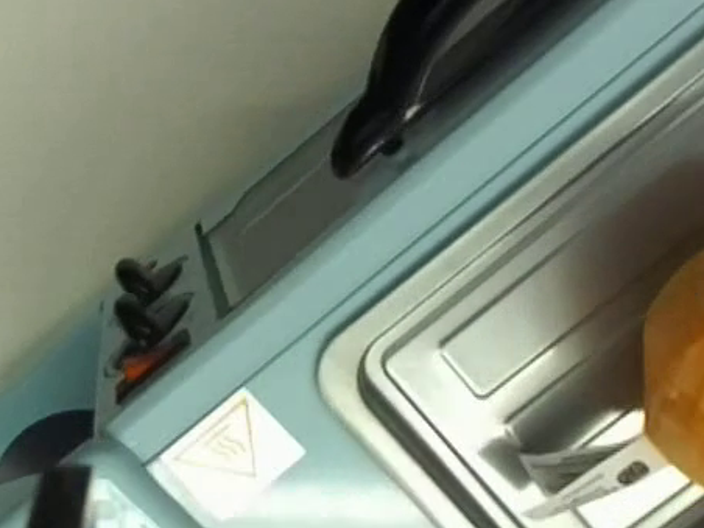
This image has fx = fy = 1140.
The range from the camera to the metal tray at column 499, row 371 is 370 millimetres.
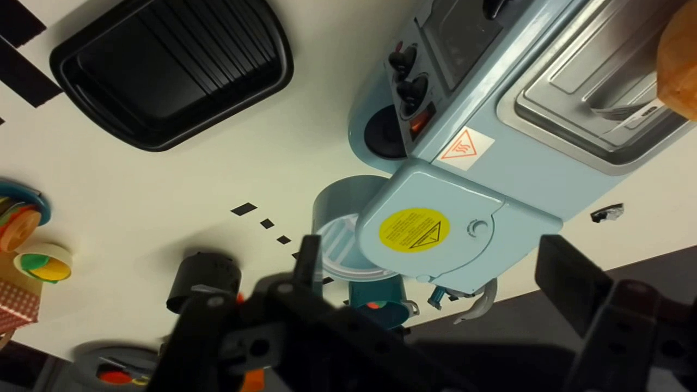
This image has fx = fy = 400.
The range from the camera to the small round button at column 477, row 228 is 363 millimetres.
